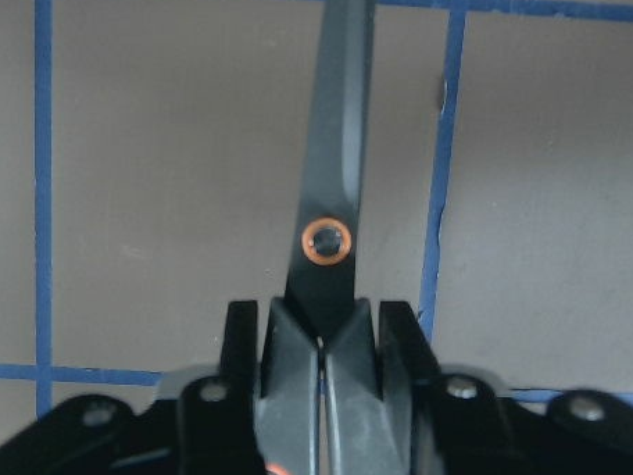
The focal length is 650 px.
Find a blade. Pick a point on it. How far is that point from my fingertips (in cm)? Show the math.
Where the fingertips would meet: pixel (321, 335), depth ~ 15.9 cm
Blade: pixel (321, 279), depth ~ 13.9 cm
Forward = object depth - fingertip depth = 13.9 - 15.9 = -2.0 cm
Right of the fingertips ~ -0.1 cm
Down from the fingertips ~ -1.7 cm
Total distance = sqrt(forward**2 + right**2 + down**2) = sqrt((-2.0)**2 + (-0.1)**2 + (-1.7)**2) = 2.6 cm
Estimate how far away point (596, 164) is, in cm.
39.3
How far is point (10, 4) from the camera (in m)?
0.371
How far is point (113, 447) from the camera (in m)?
0.099
